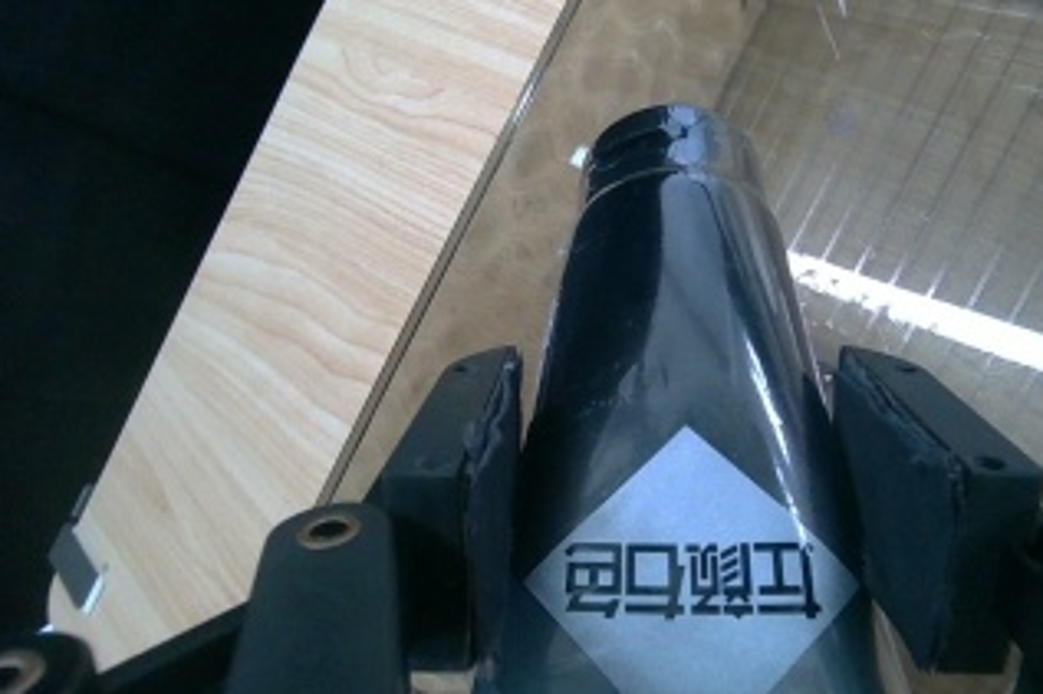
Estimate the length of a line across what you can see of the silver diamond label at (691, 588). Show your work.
Real span ≈ 2.6 cm
Opposite edges: (606, 503), (778, 676)
Apparent span = √((778 - 606)² + (676 - 503)²) = 244 px
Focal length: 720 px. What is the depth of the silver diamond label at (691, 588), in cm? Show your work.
Depth = focal length × real span / apparent span = 720 × 2.6 / 244 = 7.7 cm
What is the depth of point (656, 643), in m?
0.077
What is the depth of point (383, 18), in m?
0.325
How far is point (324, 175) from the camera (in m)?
0.326
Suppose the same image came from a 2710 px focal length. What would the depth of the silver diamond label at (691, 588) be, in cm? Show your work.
Depth = focal length × real span / apparent span = 2710 × 2.6 / 244 = 28.9 cm
